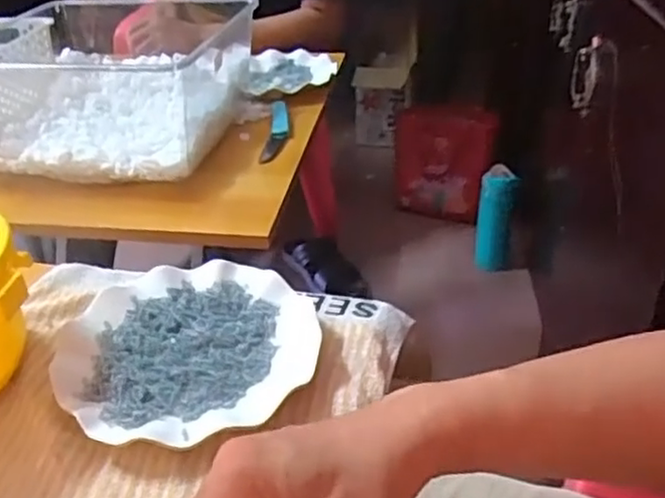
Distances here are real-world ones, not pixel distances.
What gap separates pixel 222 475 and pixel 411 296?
1.255 meters

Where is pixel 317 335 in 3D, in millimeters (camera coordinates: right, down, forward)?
(-11, 61, 485)

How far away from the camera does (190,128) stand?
28.23 inches

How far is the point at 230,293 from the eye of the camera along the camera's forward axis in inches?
20.65

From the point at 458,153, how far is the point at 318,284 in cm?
49.8

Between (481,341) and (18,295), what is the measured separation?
46.29 inches

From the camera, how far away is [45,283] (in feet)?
1.866

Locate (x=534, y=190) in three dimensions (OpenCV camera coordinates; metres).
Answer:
(0.377, -0.111, 1.331)

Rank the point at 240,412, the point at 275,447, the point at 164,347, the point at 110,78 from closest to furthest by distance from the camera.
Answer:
the point at 275,447 < the point at 240,412 < the point at 164,347 < the point at 110,78

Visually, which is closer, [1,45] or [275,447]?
[275,447]

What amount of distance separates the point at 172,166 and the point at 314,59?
42.2 cm

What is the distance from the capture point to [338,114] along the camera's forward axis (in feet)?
5.914

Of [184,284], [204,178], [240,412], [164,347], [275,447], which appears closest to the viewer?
[275,447]

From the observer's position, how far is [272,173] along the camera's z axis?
75.3cm

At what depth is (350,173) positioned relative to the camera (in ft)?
5.645

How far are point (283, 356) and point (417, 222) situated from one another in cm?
124.7

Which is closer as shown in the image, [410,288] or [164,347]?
[164,347]

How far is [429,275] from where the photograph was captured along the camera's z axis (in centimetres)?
155.6

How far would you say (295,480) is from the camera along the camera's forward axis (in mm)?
291

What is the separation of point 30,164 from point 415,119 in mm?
1062

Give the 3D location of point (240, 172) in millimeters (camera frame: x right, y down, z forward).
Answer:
(-103, -85, 756)

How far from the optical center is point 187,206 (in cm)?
68.7

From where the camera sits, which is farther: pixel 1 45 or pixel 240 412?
pixel 1 45
